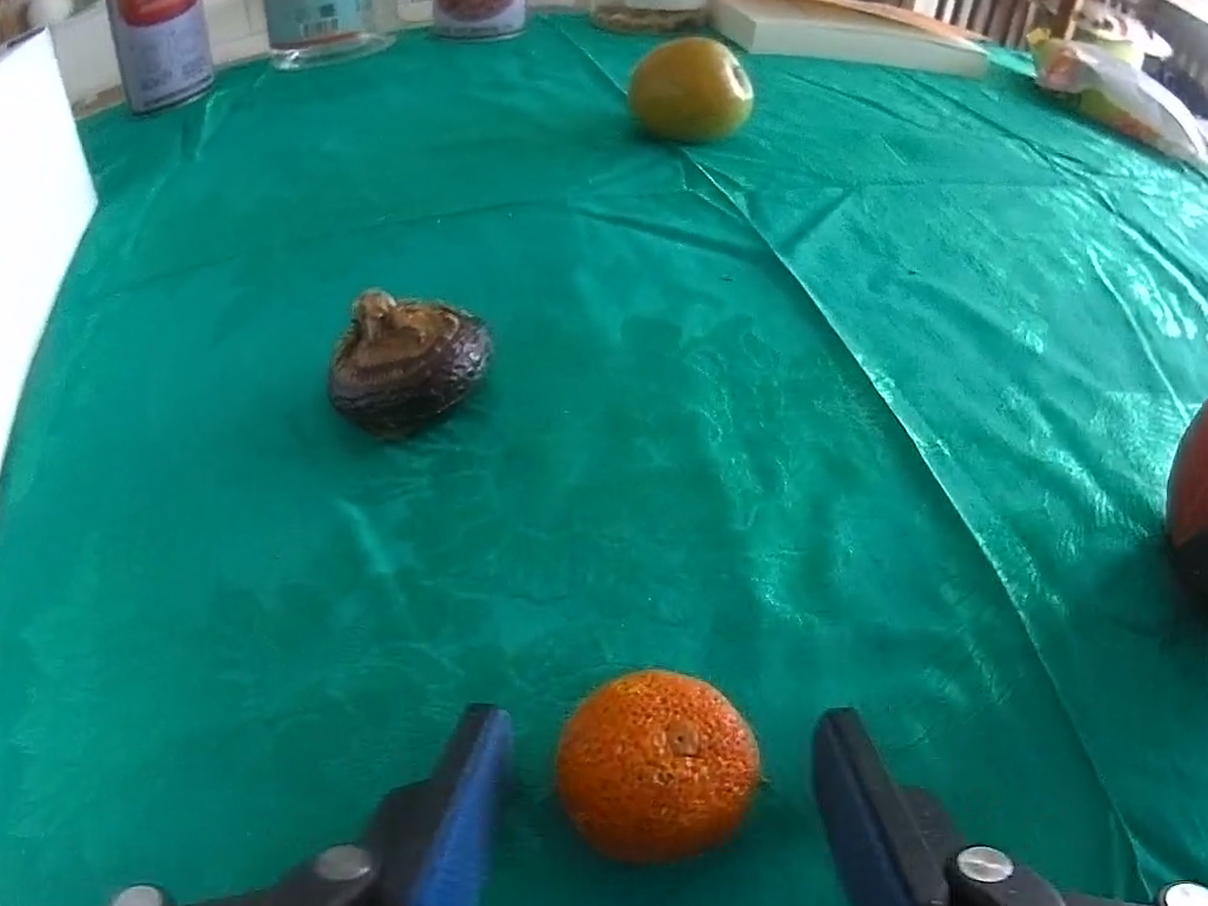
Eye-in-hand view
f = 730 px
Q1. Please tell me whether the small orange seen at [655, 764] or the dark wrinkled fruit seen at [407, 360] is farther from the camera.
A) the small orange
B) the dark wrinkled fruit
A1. B

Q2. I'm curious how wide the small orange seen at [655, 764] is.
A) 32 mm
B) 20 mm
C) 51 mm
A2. A

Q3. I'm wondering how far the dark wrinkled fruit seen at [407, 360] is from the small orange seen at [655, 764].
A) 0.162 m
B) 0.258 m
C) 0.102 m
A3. C

